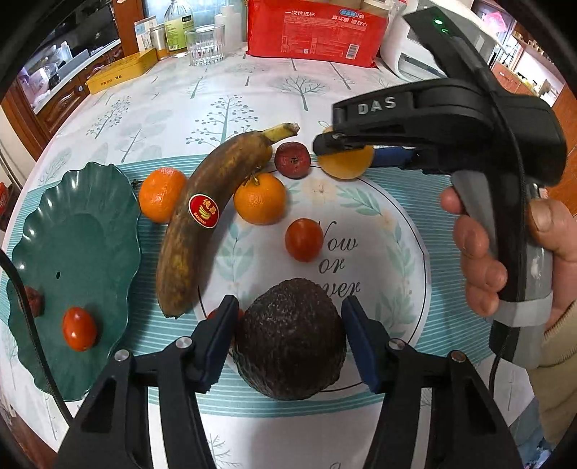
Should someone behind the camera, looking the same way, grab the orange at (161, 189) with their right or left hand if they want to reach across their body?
right
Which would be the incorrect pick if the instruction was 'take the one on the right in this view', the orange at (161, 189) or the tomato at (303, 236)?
the orange
